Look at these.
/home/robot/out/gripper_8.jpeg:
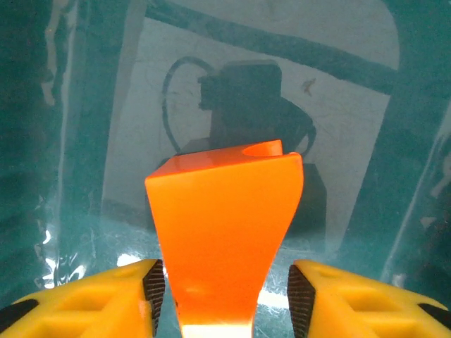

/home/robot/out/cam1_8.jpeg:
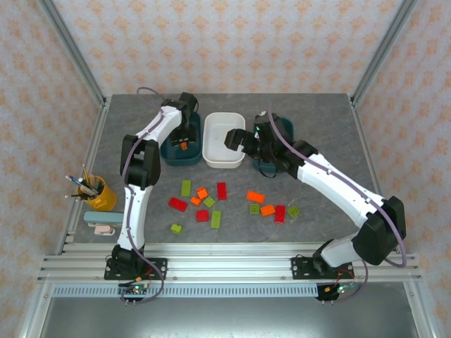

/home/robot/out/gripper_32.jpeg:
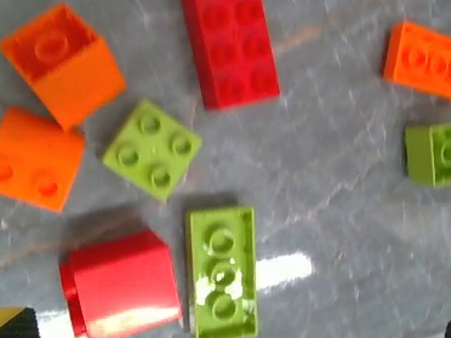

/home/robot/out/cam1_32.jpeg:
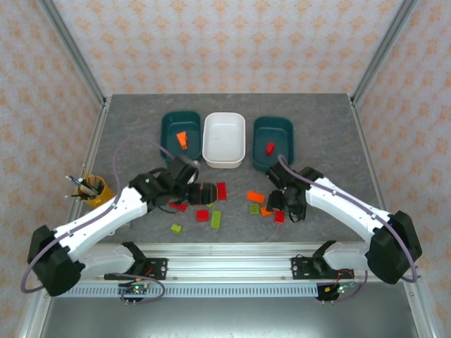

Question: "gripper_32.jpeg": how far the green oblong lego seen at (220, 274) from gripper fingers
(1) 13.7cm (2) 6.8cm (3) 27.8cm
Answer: (1)

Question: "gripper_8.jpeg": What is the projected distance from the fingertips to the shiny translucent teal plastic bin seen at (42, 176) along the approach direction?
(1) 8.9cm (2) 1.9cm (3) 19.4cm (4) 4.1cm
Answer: (2)

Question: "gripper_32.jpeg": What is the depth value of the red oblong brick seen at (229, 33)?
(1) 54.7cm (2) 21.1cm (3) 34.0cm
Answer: (2)

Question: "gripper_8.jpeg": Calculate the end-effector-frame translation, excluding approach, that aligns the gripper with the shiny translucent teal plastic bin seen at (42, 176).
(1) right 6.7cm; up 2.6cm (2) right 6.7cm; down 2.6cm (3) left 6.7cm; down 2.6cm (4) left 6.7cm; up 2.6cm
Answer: (4)

